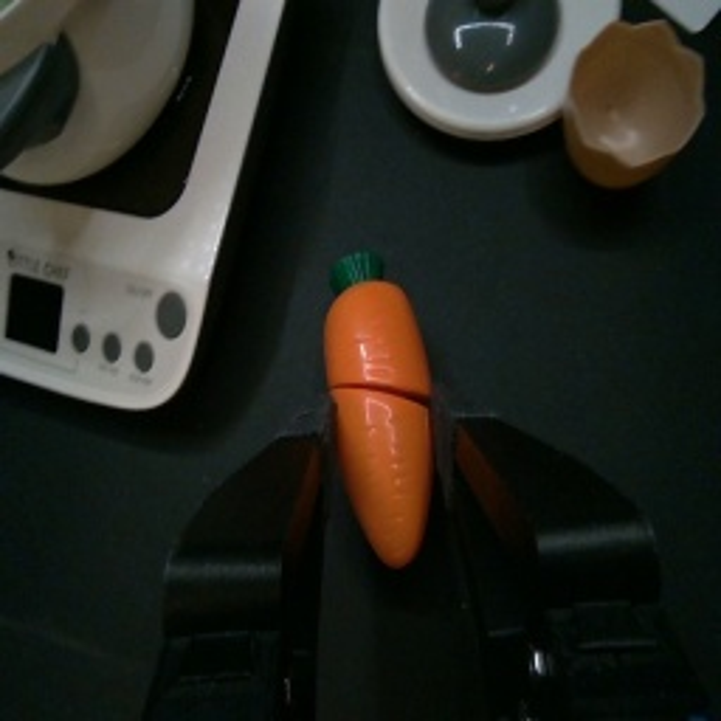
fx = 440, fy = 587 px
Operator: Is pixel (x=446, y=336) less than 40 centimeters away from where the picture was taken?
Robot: Yes.
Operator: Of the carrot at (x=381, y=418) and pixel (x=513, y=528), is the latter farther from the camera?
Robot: No.
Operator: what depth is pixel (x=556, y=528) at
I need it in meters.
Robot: 0.073
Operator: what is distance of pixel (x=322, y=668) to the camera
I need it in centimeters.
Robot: 15.3
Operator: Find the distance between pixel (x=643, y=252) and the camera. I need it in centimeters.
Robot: 16.3
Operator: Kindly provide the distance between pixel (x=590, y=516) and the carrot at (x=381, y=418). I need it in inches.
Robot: 2.6
